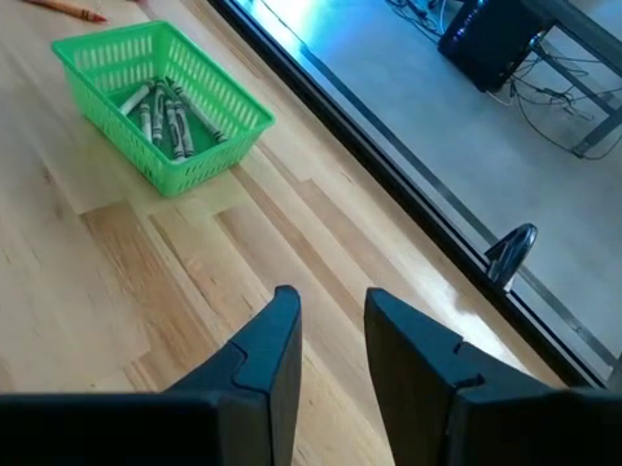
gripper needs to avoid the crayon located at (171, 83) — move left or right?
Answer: Right
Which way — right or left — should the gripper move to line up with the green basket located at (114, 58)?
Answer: Left
